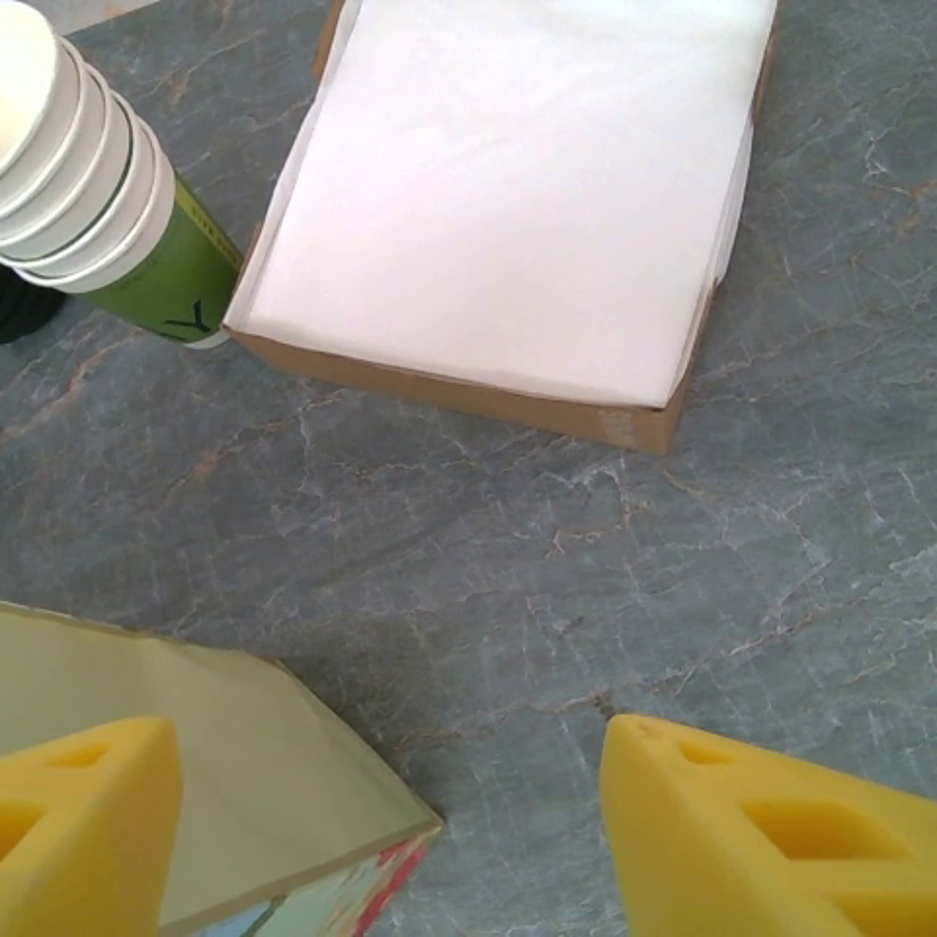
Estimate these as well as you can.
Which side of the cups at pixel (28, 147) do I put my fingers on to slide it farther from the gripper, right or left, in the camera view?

Right.

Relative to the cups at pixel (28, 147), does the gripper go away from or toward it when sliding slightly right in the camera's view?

Away from.

